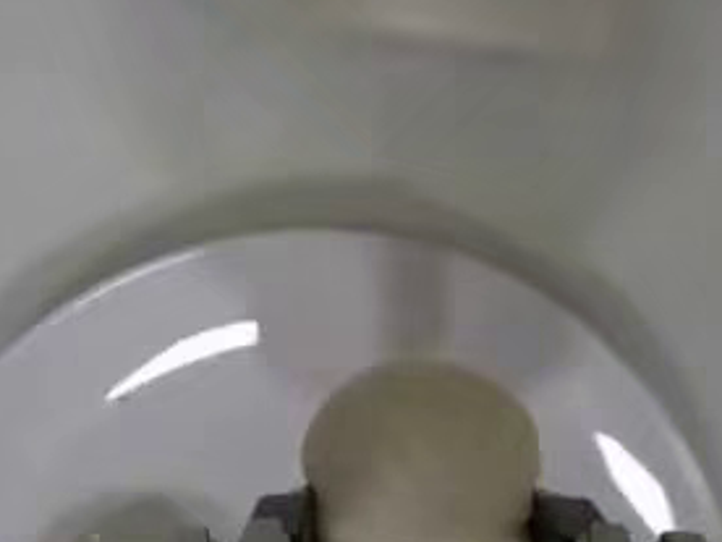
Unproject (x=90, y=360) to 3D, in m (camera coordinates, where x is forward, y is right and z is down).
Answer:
(0.327, -0.103, 0.034)

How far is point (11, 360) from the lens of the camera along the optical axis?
0.32 metres

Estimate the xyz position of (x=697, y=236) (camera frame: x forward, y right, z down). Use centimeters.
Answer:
(37.6, 14.9, -1.5)

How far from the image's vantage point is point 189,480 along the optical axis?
13.35 inches

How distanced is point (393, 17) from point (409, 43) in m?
0.01

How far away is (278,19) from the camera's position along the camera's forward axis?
35.8 cm

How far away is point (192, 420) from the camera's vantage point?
0.34 meters

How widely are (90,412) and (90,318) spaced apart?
3.7 cm

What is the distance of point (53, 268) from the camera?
0.34 meters

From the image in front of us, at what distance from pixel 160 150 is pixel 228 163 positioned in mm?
27

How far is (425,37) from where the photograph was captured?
36.4 cm

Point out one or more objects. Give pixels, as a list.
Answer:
- held baozi (417,469)

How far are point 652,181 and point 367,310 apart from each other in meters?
0.14

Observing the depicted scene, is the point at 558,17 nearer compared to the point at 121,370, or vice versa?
the point at 121,370

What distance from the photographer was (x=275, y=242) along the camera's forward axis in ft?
1.08

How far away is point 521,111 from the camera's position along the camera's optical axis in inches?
14.53
